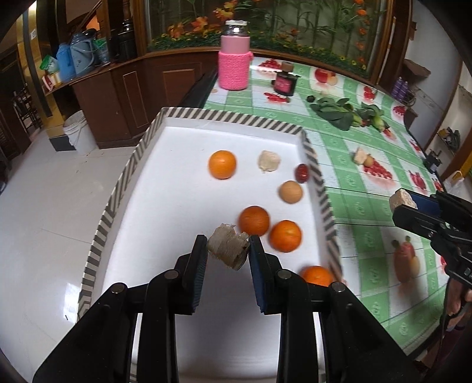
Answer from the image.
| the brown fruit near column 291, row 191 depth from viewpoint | 0.196 m |
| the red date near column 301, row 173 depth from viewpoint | 0.223 m |
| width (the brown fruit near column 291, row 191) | 0.027 m |
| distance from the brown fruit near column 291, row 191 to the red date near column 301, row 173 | 0.045 m |
